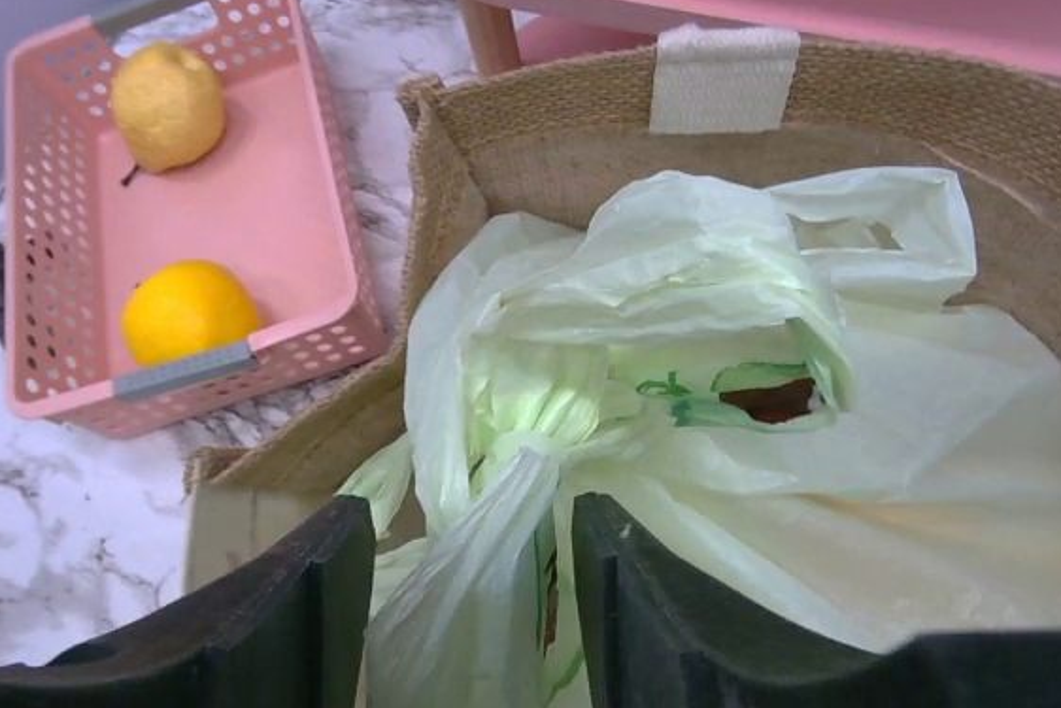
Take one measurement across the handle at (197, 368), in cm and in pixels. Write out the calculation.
Physical size ≈ 7.9 cm
Endpoints: (113, 393), (251, 353)
Apparent size = √((251 - 113)² + (393 - 353)²) = 144 px
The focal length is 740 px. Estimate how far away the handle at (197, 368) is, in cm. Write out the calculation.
Distance from the camera = focal length · physical size / apparent size = 740 · 7.9 / 144 = 40.6 cm
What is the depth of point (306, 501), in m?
0.231
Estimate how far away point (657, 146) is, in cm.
22.5
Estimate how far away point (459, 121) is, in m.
0.212
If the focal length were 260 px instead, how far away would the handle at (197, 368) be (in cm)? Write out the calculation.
Distance from the camera = focal length · physical size / apparent size = 260 · 7.9 / 144 = 14.3 cm
